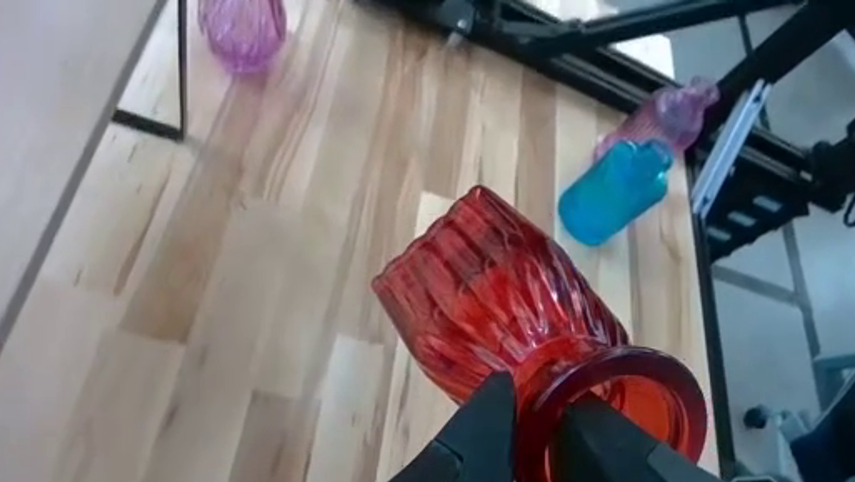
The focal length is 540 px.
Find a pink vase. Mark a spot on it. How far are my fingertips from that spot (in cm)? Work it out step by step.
Where the fingertips would meet: at (537, 399), depth: about 11.0 cm
Pink vase: at (255, 39), depth: about 39.9 cm
Forward = object depth - fingertip depth = 39.9 - 11.0 = 28.9 cm
Right of the fingertips: about -18.2 cm
Down from the fingertips: about -21.7 cm
Total distance = sqrt(forward^2 + right^2 + down^2) = sqrt(28.9^2 + (-18.2)^2 + (-21.7)^2) = 40.5 cm
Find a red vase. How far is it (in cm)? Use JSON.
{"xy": [492, 306], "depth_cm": 12.7}
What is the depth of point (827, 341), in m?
2.152
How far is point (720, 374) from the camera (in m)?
0.541
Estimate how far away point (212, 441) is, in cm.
32.1
